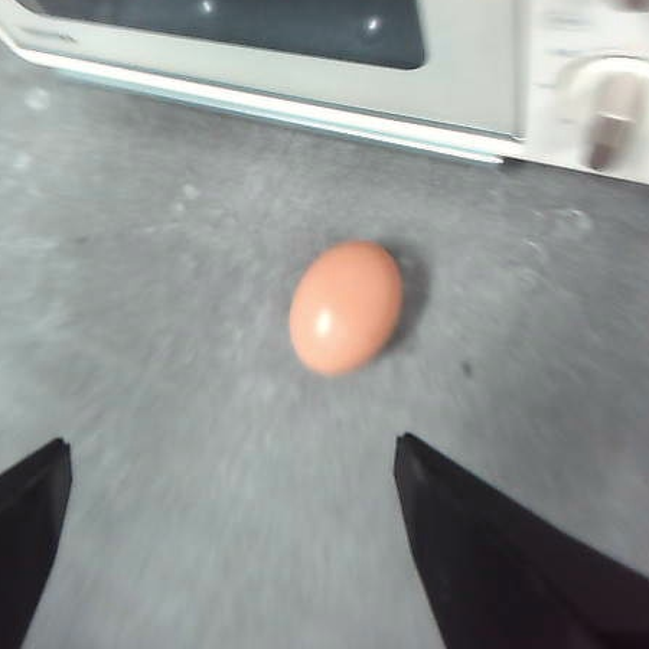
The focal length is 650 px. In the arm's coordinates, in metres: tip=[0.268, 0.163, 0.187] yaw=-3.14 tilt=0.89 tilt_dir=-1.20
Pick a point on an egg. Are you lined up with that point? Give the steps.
Egg: pixel (346, 302)
Spot straight below the gripper: (395, 538)
Error right in the picture ≈ -0.003 m
Error up in the picture ≈ 0.087 m
Picture right, in the arm's axes = (cos(yaw), sin(yaw)) = (cos(-3.14), sin(-3.14)) = (-1.000, -0.002)
Picture up, in the arm's axes = (-sin(yaw), cos(yaw)) = (0.002, -1.000)
Move = error right × picture right + error up × picture up = -0.003 × (-1.000, -0.002) + 0.087 × (0.002, -1.000) = (0.003, -0.087) m
New position = tip + move = (0.268, 0.163) + (0.003, -0.087) = (0.271, 0.076) m
Distance to move = √(0.003² + (-0.087)²) = 0.087 m
Lined up (within 0.02 m)? 0.087 ≥ 0.02, so no
